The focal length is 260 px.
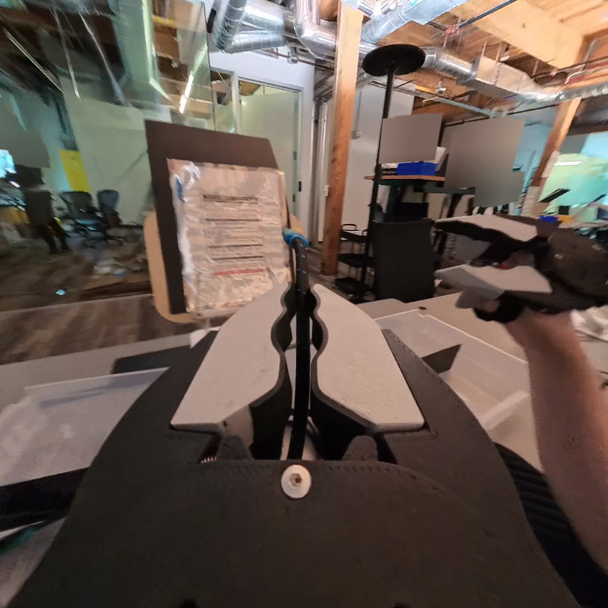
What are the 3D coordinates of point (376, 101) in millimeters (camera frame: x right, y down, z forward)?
(1388, -3861, 4872)

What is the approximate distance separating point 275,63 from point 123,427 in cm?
468.6

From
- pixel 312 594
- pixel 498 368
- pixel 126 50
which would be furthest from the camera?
pixel 126 50

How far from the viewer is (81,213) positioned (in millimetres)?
4589

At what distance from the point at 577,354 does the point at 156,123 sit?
80.5 centimetres

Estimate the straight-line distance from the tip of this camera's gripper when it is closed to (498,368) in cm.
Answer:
59.5

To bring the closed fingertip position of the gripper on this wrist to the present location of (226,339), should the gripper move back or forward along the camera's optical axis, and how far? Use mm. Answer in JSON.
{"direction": "back", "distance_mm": 54}

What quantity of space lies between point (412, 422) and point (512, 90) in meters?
6.250

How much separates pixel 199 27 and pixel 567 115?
6.012 metres

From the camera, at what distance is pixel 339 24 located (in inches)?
98.31

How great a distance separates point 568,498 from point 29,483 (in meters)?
0.610

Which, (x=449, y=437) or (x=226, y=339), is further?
(x=226, y=339)

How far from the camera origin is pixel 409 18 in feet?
7.975

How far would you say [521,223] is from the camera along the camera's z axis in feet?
0.845

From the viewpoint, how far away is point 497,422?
46.3 centimetres

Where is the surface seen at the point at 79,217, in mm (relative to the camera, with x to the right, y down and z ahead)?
(-4008, -1553, 4557)

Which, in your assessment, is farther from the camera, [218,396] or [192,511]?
[218,396]

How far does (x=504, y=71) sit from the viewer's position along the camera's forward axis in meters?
3.880

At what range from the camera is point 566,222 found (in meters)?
4.103

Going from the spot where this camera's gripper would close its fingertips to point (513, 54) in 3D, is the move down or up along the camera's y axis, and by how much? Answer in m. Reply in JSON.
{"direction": "up", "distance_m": 4.245}

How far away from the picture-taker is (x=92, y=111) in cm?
485.2

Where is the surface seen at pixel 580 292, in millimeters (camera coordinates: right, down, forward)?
(238, -10, 220)

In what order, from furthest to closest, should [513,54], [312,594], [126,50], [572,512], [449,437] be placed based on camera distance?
[513,54] → [126,50] → [572,512] → [449,437] → [312,594]

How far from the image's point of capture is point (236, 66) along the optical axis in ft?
10.590

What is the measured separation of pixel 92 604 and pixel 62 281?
4037 mm

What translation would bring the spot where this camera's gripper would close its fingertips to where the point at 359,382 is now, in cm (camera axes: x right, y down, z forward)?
(1.7, 3.2, -6.9)

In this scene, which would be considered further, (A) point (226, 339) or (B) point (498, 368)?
(B) point (498, 368)
